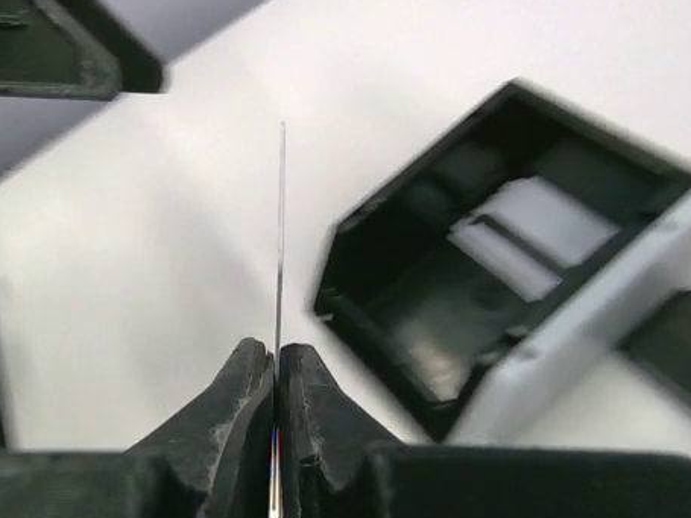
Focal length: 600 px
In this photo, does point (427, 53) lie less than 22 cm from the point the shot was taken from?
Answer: no
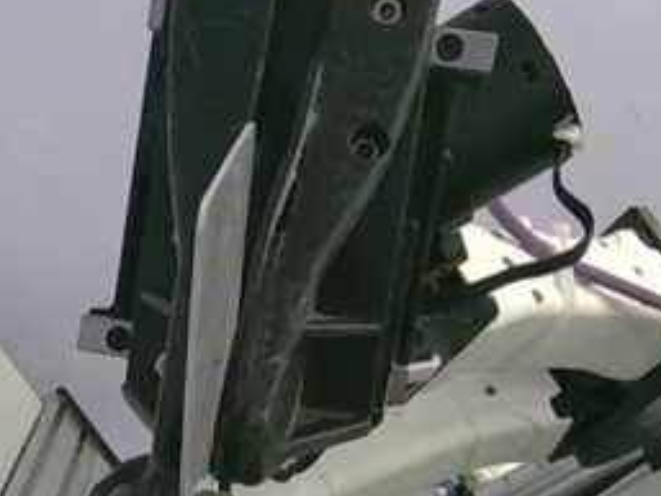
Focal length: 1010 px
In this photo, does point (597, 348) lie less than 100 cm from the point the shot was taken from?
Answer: yes
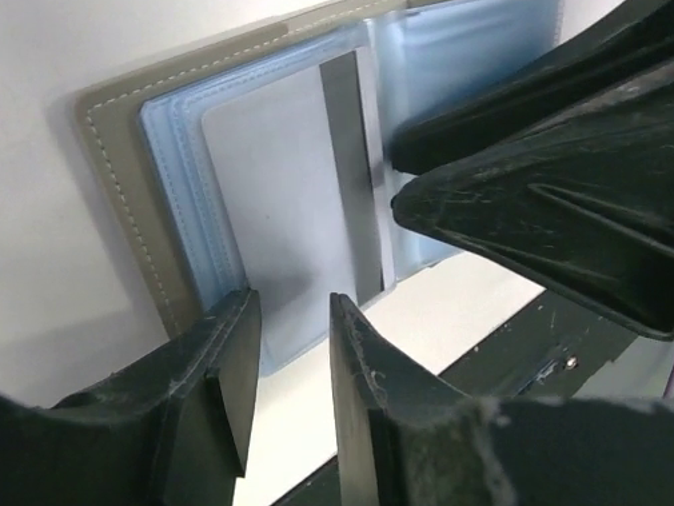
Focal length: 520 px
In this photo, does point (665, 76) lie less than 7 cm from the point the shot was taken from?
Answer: no
